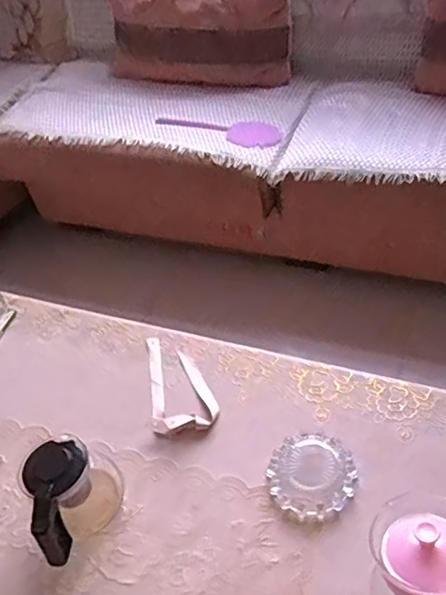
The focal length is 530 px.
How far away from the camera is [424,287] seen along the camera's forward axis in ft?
5.21

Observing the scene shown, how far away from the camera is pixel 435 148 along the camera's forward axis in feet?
4.65

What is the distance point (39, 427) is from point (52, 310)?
0.837 feet

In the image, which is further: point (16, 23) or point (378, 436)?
point (16, 23)

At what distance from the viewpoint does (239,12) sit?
1683 mm

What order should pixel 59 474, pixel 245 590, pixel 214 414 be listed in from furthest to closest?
pixel 214 414 → pixel 59 474 → pixel 245 590

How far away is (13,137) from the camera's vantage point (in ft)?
5.58

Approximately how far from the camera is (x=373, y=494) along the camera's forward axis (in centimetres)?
72.4

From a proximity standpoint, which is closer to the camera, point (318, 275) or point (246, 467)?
point (246, 467)

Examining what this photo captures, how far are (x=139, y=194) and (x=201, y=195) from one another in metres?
0.22

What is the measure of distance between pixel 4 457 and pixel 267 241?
1.03 m

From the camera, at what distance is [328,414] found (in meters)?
0.82

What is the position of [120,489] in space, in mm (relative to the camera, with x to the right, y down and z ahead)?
(-148, 282, 789)

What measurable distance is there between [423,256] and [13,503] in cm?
117.1

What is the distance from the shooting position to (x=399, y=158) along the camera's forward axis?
53.25 inches

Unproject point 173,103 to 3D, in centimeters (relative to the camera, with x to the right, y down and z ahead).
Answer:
(-15.0, -60.6, 172.7)

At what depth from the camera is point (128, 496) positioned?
782mm

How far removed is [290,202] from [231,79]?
56.4 centimetres

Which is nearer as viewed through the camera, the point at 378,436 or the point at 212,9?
the point at 378,436

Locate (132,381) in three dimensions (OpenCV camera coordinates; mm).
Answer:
(-152, 144, 923)

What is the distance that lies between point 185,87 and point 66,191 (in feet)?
1.72

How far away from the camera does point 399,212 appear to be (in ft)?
4.49

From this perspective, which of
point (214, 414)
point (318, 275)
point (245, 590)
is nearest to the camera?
point (245, 590)
